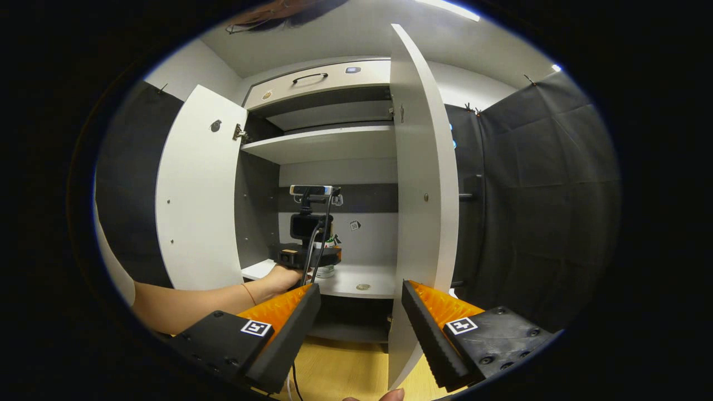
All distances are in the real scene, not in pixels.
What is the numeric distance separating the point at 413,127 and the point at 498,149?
1065 mm

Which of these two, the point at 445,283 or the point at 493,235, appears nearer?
the point at 445,283

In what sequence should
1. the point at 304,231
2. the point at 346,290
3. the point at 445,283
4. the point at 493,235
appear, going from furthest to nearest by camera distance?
the point at 493,235 → the point at 346,290 → the point at 304,231 → the point at 445,283

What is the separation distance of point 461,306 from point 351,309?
0.58 metres

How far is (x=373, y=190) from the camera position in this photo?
64.5 centimetres

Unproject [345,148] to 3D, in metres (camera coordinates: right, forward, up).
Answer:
(-0.038, 0.533, 0.199)

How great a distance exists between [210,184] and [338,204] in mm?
430

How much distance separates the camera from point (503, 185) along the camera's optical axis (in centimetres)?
78.4

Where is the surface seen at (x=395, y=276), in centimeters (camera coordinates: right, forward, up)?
(11.0, 47.5, -23.8)

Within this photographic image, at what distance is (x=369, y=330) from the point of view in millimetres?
409

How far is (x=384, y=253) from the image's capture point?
25.11 inches

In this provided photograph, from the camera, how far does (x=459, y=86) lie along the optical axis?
1.06 m

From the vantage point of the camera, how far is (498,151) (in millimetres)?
808

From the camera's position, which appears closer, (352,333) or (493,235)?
(352,333)

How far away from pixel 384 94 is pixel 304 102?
24.0 centimetres

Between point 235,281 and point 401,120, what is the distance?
0.62 m

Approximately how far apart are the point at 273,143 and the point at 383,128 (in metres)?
0.31

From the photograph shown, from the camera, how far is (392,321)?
0.30 meters

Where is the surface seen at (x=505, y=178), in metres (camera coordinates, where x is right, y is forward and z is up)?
(0.858, 0.764, 0.173)

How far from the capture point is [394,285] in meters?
0.41

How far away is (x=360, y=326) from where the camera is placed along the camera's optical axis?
0.43 m

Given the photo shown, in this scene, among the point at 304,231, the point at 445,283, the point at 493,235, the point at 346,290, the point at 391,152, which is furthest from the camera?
the point at 493,235
